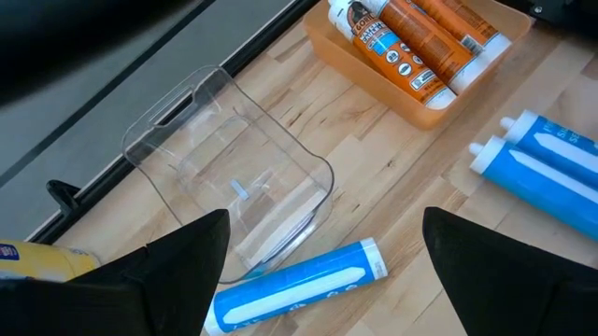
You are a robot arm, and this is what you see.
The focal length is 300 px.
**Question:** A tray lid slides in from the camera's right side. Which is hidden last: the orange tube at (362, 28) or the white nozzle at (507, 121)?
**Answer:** the orange tube

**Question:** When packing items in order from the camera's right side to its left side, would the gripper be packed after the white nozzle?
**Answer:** yes

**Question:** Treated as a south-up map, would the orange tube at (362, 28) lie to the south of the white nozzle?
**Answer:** yes

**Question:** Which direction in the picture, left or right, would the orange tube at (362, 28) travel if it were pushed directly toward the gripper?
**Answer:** left

